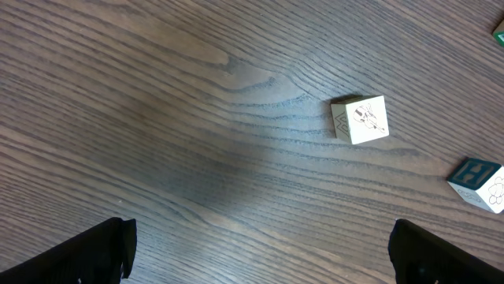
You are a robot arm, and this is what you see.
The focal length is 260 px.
Prompt: In terms of the image's left and right, which way does the whitish picture cube at (359,113) go to reach the teal-lettered cube at (476,178)?
Response: right

Prompt: I'm curious, is the whitish picture cube at (359,113) narrower than 8.7 cm?
Response: yes

Prompt: Judging by the image, which way, down or up, should the teal-lettered cube at (476,178) go to reach the whitish picture cube at (359,113)?
Response: up

